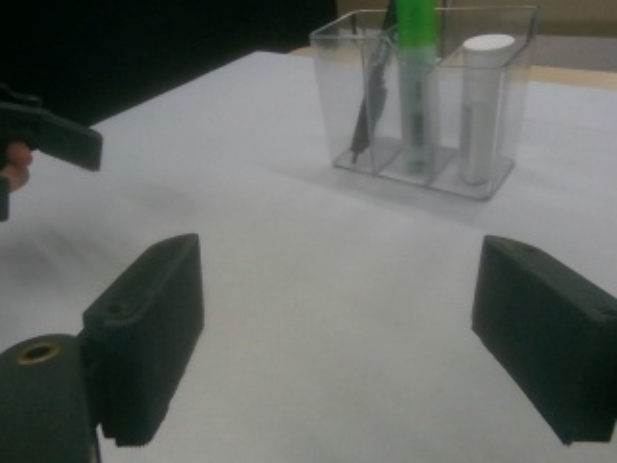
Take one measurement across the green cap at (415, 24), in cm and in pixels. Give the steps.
True size ≈ 2.4 cm
Endpoints: (398, 24), (434, 24)
Size in pixels = 434 - 398 = 36 px
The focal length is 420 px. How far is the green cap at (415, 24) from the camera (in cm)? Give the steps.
Depth = focal length · true size / size in pixels = 420 · 2.4 / 36 = 28.0 cm
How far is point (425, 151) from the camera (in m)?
0.274
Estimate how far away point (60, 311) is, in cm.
25.8
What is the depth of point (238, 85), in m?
0.532
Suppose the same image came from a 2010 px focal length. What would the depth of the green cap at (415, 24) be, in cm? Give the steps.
Depth = focal length · true size / size in pixels = 2010 · 2.4 / 36 = 134.0 cm
